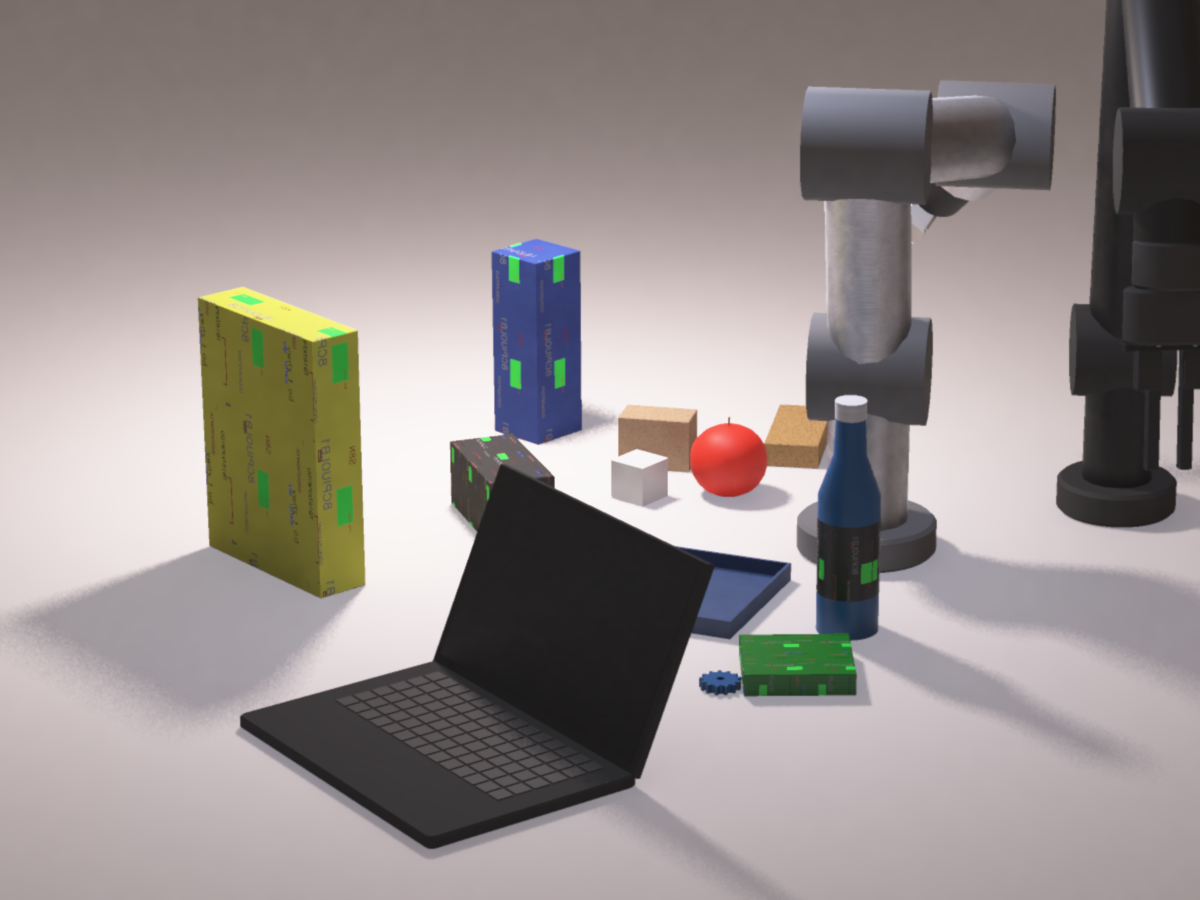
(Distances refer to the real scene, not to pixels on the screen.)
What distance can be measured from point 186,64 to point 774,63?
0.931 meters

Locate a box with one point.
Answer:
(797, 665)

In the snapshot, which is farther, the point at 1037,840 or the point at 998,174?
the point at 998,174

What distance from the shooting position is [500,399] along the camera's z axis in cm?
393.4

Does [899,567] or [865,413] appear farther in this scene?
[899,567]

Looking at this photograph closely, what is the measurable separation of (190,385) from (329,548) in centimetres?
69.2

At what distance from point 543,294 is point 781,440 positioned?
11.93 inches

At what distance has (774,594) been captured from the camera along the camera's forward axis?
3483 mm

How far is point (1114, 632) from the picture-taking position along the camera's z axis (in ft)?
11.126

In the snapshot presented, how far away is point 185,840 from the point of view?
297.5 cm

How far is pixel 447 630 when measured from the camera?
3300 millimetres

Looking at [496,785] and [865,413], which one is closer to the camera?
[496,785]

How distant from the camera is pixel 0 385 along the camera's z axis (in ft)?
13.508

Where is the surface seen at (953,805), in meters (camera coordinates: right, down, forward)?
(0.302, 0.303, 3.030)

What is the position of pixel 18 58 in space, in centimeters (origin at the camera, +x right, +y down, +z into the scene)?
(-93.0, -62.6, 567.9)

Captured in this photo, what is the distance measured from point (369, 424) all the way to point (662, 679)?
995 mm

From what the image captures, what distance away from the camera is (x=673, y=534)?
3646 mm

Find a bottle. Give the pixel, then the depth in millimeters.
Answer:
[848,531], 3339 millimeters

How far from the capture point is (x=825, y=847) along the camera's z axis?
2.955 metres
